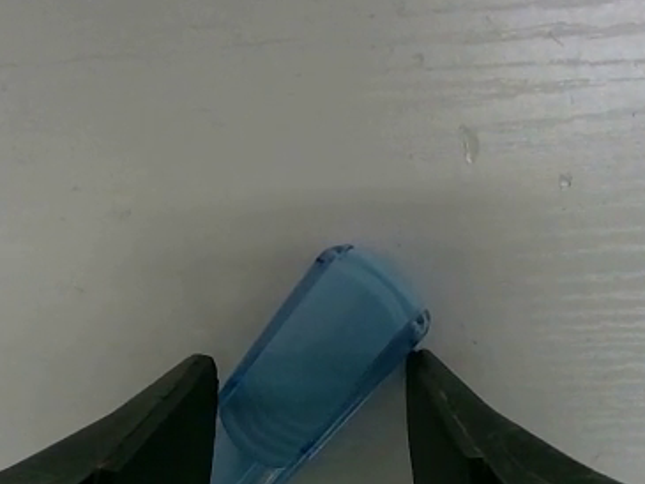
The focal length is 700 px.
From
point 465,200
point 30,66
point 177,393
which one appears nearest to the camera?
point 177,393

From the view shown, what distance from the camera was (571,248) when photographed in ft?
0.459

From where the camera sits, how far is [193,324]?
161 millimetres

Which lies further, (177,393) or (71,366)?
(71,366)

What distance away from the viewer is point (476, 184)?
14.3 cm

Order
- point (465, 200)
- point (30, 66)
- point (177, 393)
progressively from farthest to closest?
point (30, 66) → point (465, 200) → point (177, 393)

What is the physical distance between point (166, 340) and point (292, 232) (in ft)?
0.131

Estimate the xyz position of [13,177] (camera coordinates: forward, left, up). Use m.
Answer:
(0.168, 0.074, 0.015)

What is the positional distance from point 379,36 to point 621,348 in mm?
81

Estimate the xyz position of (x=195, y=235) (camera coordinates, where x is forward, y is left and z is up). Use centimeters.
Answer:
(15.9, 2.9, 0.1)

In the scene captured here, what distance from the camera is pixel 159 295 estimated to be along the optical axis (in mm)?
162

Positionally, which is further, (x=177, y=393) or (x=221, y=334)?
(x=221, y=334)

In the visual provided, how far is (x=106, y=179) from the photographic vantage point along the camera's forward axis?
0.163 metres

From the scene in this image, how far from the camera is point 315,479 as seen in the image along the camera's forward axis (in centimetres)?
15.8

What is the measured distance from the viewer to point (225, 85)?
0.154 m

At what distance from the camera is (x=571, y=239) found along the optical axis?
0.140 metres

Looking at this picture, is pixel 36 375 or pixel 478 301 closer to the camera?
pixel 478 301

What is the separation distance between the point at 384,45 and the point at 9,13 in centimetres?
8.8

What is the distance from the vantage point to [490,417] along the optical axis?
102mm

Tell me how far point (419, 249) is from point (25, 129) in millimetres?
96

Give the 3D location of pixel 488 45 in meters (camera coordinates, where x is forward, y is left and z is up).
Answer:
(0.140, -0.033, 0.039)

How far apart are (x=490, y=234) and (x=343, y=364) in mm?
41

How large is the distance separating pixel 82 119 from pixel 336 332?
7.7 cm
